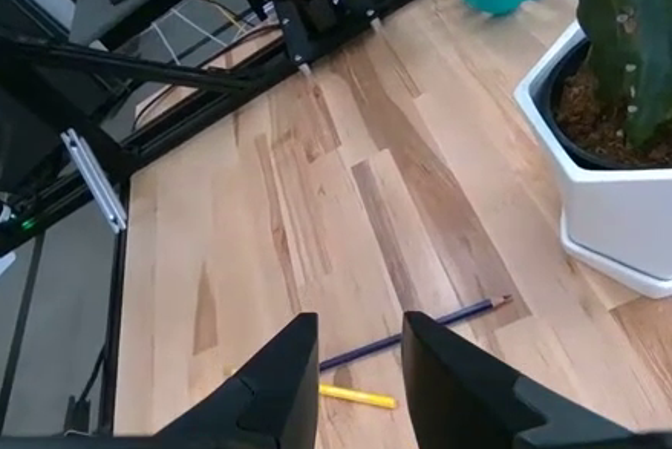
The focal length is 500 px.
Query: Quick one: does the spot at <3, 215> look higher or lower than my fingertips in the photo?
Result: higher
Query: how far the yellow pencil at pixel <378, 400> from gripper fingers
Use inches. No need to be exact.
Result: 11 in
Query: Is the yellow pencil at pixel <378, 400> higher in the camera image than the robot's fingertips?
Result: no
